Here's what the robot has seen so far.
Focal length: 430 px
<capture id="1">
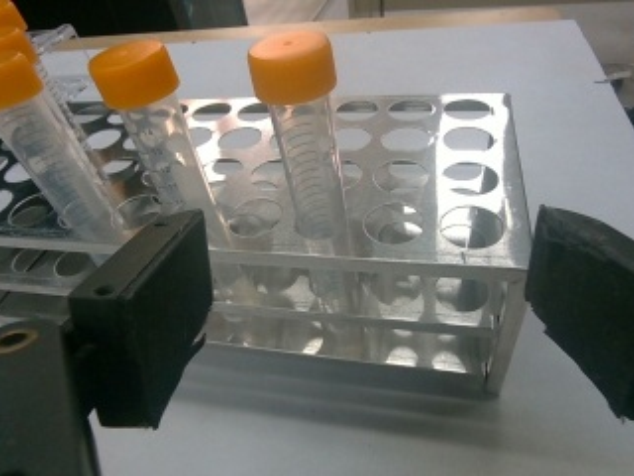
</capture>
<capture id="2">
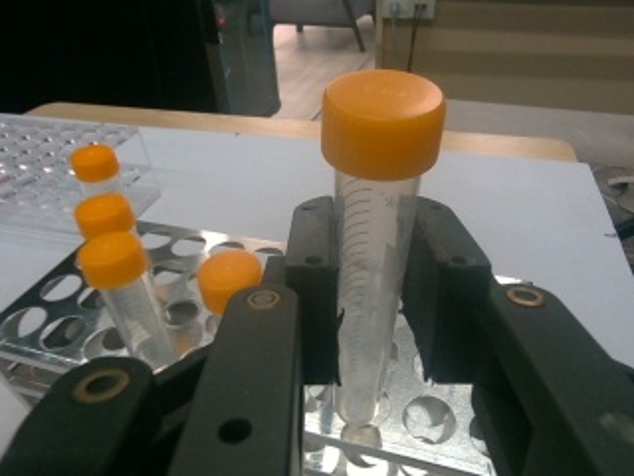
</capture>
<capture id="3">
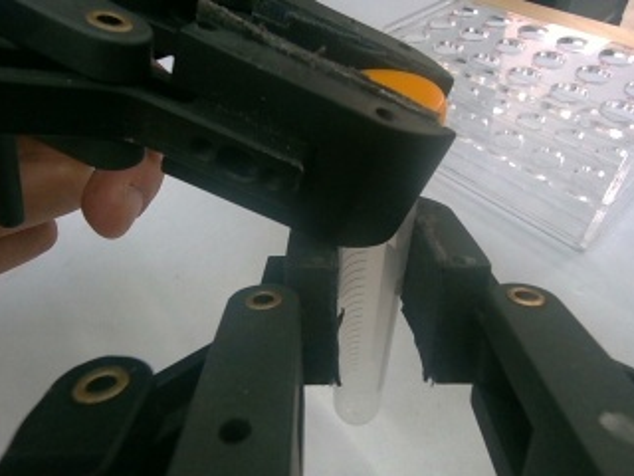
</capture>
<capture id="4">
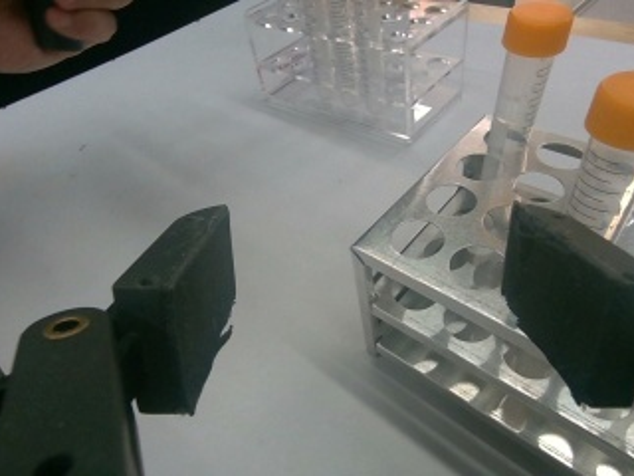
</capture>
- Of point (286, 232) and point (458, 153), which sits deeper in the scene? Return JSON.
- {"value": "point (286, 232)"}
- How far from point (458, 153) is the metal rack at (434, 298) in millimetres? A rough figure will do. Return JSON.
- {"value_mm": 73}
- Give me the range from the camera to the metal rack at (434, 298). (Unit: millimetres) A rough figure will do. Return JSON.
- {"value_mm": 138}
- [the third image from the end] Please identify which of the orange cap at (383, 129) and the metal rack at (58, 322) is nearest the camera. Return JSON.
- {"value": "orange cap"}
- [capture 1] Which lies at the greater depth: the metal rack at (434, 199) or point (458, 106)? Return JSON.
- {"value": "point (458, 106)"}
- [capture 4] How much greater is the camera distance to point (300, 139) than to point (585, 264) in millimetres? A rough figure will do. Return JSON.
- {"value_mm": 262}
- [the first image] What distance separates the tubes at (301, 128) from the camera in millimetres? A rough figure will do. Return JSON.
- {"value_mm": 116}
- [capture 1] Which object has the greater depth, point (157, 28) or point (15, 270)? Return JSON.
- {"value": "point (157, 28)"}
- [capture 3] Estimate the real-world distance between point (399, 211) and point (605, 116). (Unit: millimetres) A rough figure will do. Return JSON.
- {"value_mm": 158}
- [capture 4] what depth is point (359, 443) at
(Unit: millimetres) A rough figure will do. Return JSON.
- {"value_mm": 177}
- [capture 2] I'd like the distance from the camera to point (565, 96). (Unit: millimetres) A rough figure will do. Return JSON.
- {"value_mm": 1377}
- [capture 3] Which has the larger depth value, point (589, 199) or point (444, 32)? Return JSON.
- {"value": "point (444, 32)"}
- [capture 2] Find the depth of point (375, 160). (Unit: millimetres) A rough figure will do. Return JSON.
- {"value_mm": 70}
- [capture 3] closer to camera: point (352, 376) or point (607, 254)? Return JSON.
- {"value": "point (352, 376)"}
